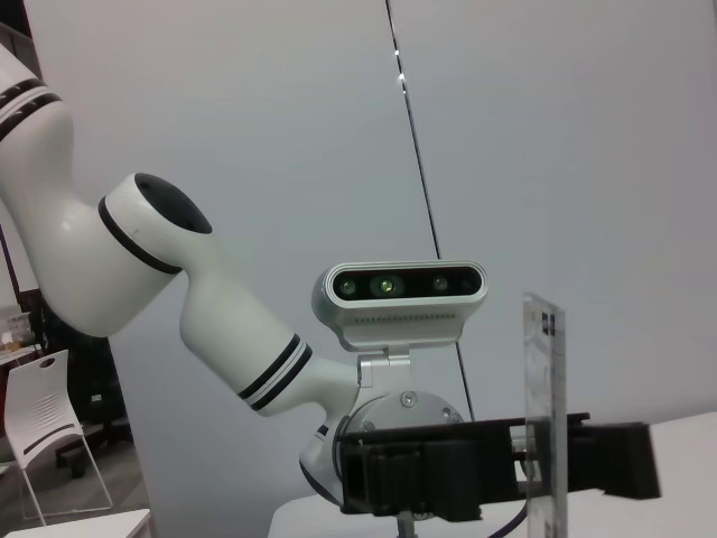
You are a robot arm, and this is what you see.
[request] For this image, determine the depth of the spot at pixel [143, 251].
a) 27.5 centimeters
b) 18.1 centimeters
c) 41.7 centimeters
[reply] c
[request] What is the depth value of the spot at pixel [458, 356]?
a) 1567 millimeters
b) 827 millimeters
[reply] b
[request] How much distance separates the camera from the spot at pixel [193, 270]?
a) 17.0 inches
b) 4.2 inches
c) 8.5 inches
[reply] a
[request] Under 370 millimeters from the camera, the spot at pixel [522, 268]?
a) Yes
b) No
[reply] b
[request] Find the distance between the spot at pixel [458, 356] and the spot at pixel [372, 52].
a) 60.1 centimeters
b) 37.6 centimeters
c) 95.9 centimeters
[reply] b
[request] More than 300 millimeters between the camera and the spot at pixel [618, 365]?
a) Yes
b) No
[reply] a
